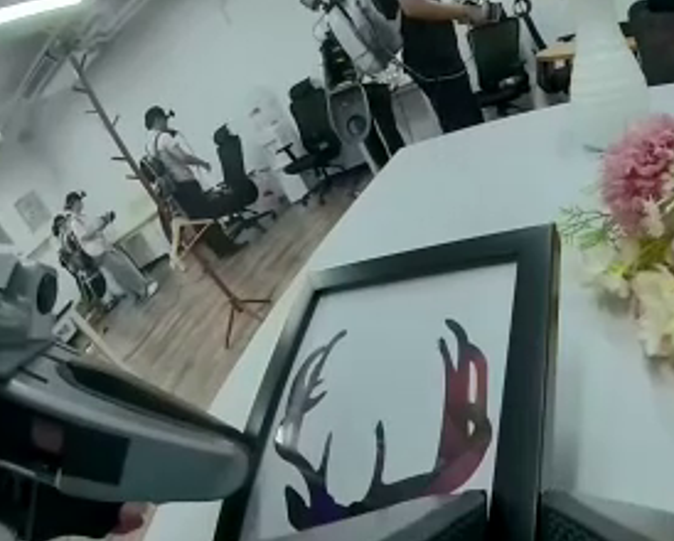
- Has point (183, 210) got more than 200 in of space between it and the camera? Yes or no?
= No
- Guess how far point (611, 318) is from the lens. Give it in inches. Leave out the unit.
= 7.0
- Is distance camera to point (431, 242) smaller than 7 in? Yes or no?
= No
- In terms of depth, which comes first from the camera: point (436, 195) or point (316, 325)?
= point (316, 325)
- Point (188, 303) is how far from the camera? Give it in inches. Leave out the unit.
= 143.0
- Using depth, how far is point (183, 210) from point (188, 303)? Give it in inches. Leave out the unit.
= 32.8
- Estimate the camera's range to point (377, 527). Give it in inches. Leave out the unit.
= 3.1
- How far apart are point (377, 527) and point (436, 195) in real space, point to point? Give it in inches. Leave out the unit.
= 18.2
